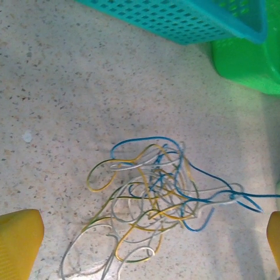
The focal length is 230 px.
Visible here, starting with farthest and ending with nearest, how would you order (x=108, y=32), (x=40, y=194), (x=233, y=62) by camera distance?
(x=233, y=62)
(x=108, y=32)
(x=40, y=194)

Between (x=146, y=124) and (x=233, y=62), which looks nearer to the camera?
(x=146, y=124)

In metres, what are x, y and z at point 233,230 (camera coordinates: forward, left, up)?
(0.361, -0.152, -0.147)

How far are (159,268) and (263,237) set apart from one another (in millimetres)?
275

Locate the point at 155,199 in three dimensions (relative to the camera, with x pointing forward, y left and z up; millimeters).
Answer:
(265, -18, -70)

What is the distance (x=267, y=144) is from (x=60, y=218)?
0.449m

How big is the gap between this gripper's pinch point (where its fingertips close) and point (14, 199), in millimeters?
135

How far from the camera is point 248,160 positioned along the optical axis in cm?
41.7

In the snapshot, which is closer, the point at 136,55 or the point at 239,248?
the point at 136,55

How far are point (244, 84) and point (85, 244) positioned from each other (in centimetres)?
37.6

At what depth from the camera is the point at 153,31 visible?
281 mm

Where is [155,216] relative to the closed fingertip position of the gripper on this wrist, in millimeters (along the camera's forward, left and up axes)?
(162, -12, -52)

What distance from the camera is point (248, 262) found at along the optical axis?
37.9 centimetres

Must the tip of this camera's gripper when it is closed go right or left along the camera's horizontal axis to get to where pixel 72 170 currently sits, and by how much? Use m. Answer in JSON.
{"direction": "left", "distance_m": 0.067}

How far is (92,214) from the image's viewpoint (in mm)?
216

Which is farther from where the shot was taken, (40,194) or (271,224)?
(40,194)

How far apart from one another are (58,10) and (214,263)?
0.369m

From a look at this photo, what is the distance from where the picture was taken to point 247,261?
378mm

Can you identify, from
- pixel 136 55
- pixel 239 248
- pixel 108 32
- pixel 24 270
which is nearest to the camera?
pixel 24 270

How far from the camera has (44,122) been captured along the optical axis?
0.653 feet

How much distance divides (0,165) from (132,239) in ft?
0.479

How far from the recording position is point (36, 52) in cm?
20.1

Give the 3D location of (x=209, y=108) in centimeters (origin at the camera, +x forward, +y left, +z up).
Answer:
(35.5, -11.0, 5.0)

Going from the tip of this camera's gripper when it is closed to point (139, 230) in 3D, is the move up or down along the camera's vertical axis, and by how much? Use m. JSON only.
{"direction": "down", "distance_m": 0.065}

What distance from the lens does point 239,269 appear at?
1.181ft

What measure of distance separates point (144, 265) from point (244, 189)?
0.242m

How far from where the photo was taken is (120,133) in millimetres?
246
